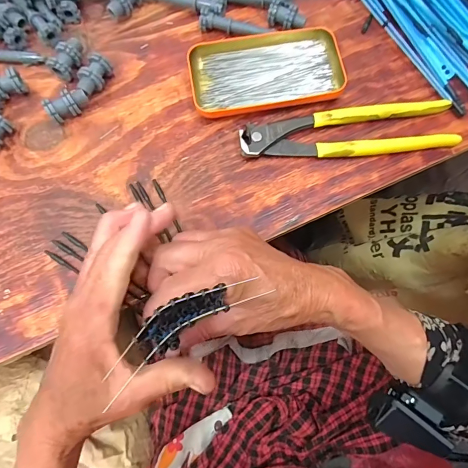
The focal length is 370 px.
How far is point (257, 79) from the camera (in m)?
0.35
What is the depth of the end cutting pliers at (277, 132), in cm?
34.3
